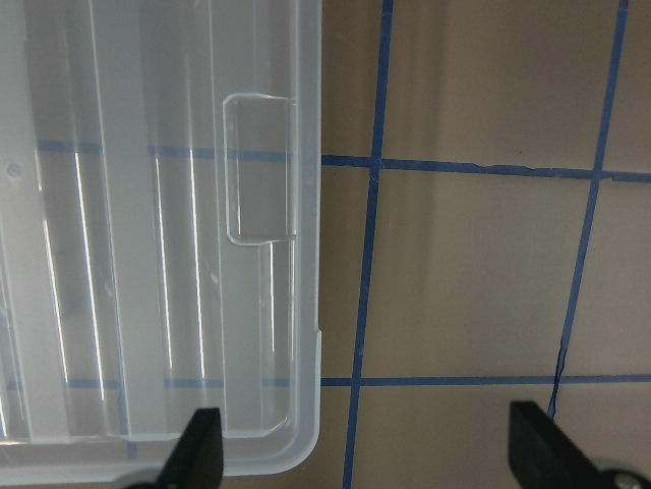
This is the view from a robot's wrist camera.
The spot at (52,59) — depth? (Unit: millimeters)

The camera is 408 mm from the spot at (52,59).

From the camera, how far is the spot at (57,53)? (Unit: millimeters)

Roughly 407 mm from the viewpoint.

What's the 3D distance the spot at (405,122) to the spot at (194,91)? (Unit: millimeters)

Roughly 199 mm.

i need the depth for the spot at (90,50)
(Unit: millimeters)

It's roughly 410 mm from the lens.

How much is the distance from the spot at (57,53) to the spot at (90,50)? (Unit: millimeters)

That's roughly 27 mm.

